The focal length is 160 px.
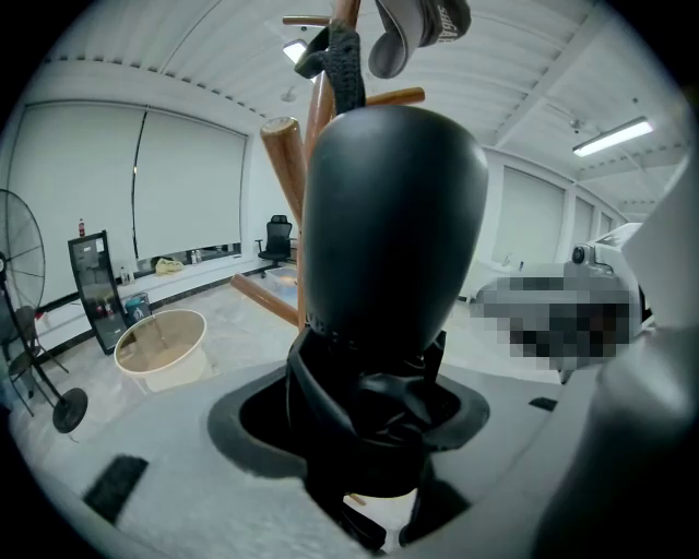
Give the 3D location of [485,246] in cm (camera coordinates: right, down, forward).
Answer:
(238.2, -56.6, 239.3)

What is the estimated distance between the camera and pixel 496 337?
1.655 metres

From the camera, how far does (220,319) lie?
5.020ft

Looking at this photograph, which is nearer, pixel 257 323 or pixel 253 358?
pixel 253 358

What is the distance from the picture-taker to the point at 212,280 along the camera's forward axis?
2166 mm

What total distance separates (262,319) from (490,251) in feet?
11.992

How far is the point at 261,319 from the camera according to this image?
1679mm

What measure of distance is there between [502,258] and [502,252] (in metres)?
0.098

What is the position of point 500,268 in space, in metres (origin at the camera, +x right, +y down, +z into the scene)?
(2.412, -0.164, 2.092)

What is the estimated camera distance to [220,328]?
1.399 meters

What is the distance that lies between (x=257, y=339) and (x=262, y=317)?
390 mm

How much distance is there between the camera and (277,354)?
4.105 feet

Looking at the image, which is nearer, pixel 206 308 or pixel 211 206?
pixel 206 308

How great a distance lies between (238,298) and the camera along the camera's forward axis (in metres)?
2.033

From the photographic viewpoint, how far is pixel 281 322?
1.684 m

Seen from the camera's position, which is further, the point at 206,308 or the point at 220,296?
the point at 220,296

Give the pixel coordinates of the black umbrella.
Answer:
(346, 71)

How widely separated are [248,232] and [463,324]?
3813 millimetres
